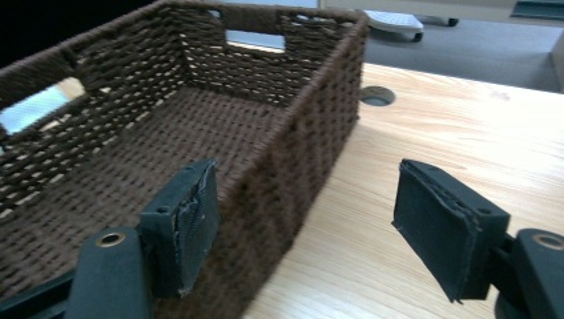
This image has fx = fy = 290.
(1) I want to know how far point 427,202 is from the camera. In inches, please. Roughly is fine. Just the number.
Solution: 3
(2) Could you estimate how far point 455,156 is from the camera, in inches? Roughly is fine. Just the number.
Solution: 12
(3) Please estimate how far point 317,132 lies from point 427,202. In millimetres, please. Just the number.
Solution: 148
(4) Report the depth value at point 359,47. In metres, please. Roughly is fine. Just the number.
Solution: 0.26
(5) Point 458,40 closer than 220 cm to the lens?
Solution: Yep.
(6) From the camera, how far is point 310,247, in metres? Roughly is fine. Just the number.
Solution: 0.24
